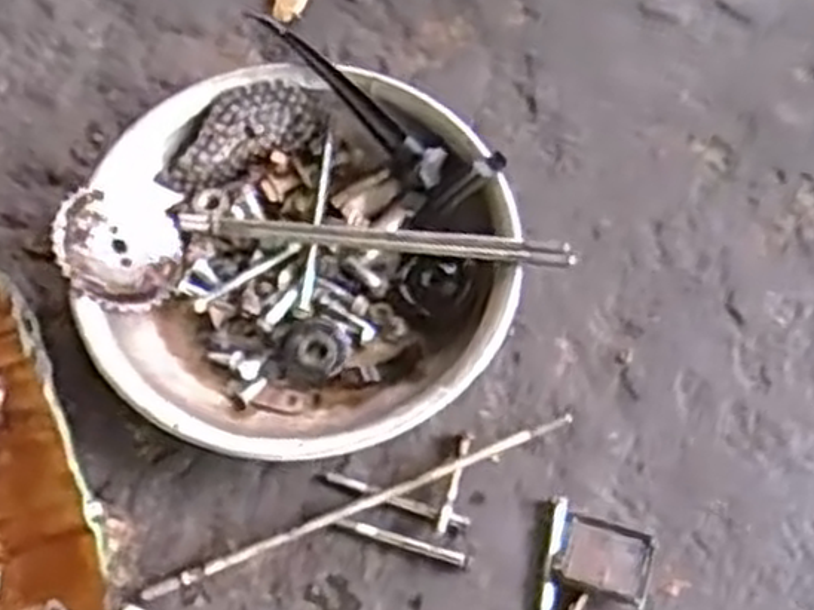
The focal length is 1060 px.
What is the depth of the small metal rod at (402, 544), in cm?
48.4
